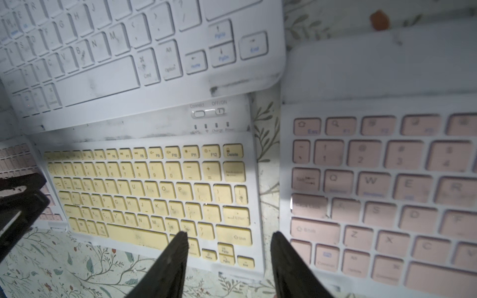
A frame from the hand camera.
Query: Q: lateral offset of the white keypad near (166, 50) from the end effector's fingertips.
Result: It's 1.5 in left.
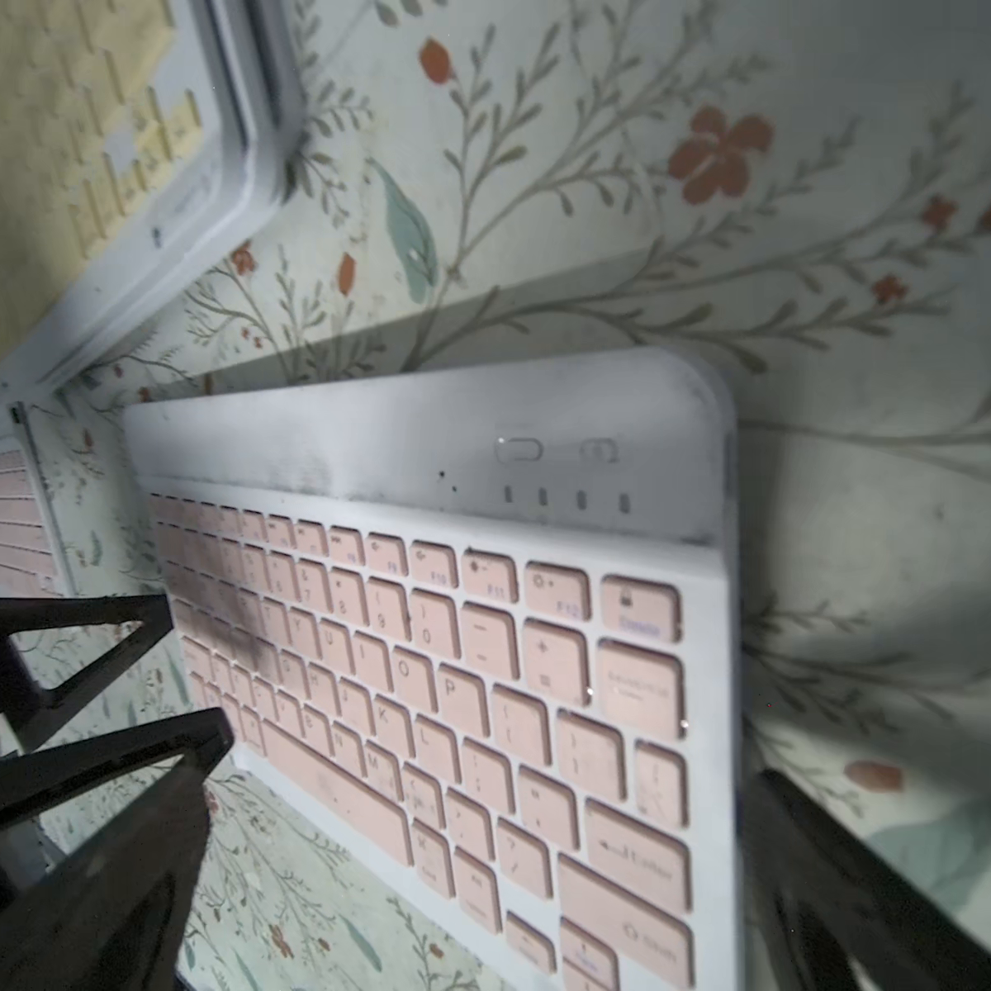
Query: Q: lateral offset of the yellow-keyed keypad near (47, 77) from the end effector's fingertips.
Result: It's 5.2 in left.
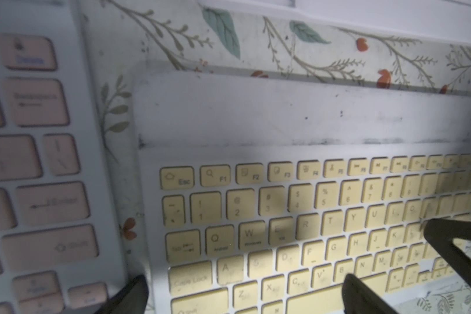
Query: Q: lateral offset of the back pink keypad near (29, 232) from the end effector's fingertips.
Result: It's 3.3 in left.
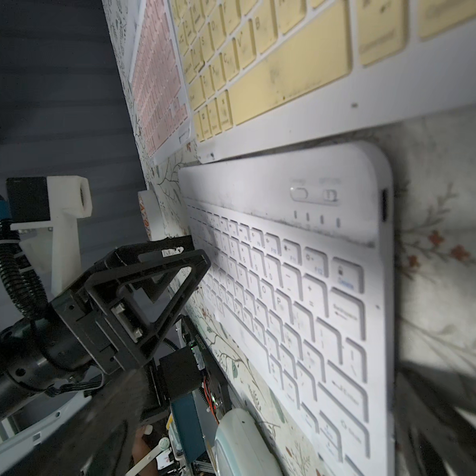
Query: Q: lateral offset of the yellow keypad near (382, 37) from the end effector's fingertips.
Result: It's 1.1 in right.
